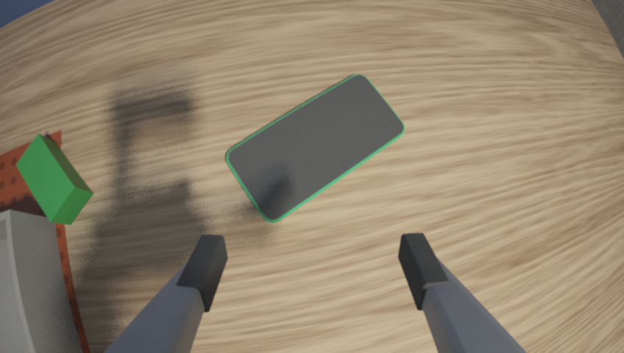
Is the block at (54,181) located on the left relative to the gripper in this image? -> yep
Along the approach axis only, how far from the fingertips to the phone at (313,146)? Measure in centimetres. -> 16.1 centimetres
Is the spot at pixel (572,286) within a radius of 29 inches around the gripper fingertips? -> yep
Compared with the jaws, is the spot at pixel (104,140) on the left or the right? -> left
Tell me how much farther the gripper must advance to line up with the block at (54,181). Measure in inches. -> 4.0 inches
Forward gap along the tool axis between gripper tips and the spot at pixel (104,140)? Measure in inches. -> 6.2 inches
